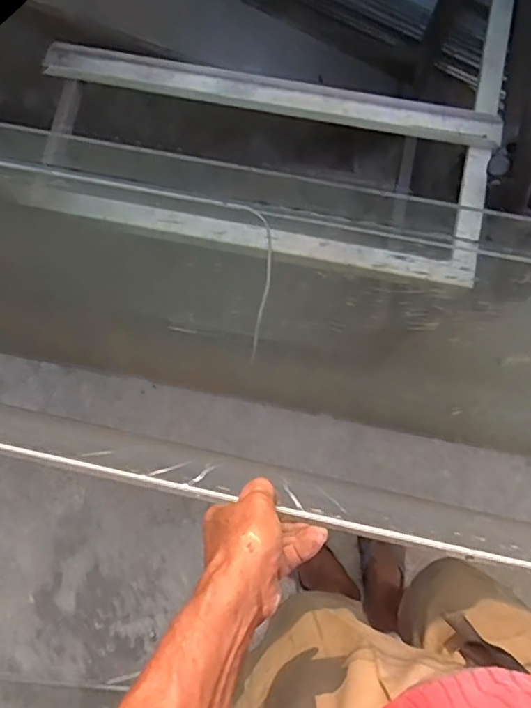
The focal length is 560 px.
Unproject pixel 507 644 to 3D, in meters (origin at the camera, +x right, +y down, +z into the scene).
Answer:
(0.250, 0.300, 0.573)

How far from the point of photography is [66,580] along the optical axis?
121.9 centimetres

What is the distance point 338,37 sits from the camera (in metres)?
1.51

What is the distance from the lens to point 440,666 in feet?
1.75

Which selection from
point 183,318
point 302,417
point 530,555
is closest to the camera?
point 530,555

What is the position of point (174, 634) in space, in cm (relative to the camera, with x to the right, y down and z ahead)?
(-5.6, 17.4, 34.4)

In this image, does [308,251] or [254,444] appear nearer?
[308,251]

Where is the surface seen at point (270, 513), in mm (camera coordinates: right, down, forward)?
(3, 120, 417)

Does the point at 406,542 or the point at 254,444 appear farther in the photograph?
the point at 254,444

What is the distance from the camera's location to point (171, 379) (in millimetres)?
1315

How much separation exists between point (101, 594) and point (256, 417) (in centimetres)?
51.3

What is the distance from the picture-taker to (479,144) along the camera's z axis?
710 millimetres

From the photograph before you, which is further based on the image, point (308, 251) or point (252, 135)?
point (252, 135)

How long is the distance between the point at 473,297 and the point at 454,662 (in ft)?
1.34

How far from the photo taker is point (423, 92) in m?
1.51

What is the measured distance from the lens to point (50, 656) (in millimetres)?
1190

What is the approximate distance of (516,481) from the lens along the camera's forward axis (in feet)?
4.14

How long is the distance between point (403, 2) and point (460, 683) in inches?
57.54

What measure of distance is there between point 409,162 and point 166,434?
0.86 m

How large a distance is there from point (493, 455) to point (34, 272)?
3.506ft

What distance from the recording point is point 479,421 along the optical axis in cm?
132.6

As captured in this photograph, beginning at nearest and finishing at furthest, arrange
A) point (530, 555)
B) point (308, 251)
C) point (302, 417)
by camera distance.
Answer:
point (530, 555) → point (308, 251) → point (302, 417)

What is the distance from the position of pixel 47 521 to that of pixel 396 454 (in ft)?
2.62
